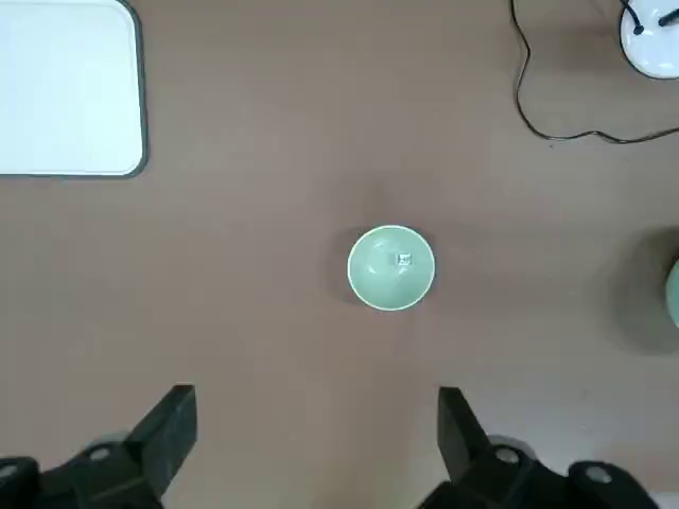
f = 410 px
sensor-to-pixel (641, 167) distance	59.3 cm
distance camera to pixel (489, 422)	66.3 cm
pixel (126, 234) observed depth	62.3 cm
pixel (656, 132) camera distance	58.4 cm
